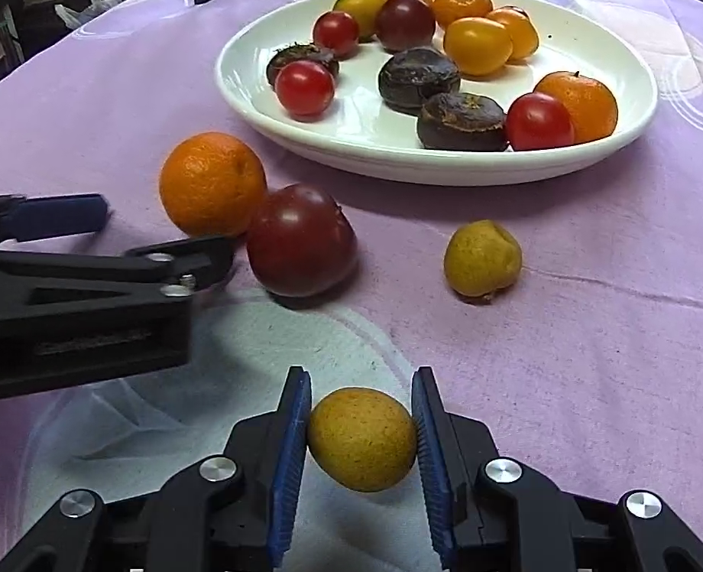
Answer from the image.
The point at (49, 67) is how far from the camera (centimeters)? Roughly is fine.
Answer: 36
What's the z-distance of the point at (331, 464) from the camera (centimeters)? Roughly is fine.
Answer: 10
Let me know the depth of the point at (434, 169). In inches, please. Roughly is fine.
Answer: 6
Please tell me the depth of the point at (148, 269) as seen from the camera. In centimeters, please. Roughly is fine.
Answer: 12
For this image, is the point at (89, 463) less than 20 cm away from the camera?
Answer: yes
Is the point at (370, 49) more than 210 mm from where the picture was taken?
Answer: yes
